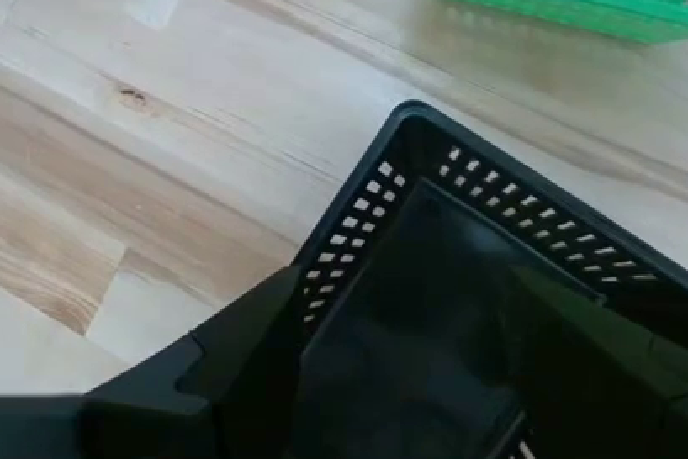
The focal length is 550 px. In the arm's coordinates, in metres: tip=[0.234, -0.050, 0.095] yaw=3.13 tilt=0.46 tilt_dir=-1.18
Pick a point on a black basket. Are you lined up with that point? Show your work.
Black basket: at (481, 286)
Going straight down, the gripper lands at: (432, 261)
Offset right in the image ≈ 0.019 m
Offset up in the image ≈ -0.010 m
Image right, in the arm's axes = (cos(yaw), sin(yaw)) = (cos(3.13), sin(3.13)) = (-1.000, 0.012)
Image up, in the arm's axes = (-sin(yaw), cos(yaw)) = (-0.012, -1.000)
Move = offset right × image right + offset up × image up = 0.019 × (-1.000, 0.012) + (-0.010) × (-0.012, -1.000) = (-0.019, 0.010) m
Target = tip + move = (0.234, -0.050) + (-0.019, 0.010) = (0.215, -0.040) m
Distance to move = √((-0.019)² + 0.010²) = 0.021 m
Lined up (within 0.02 m)? 0.021 ≥ 0.02, so no
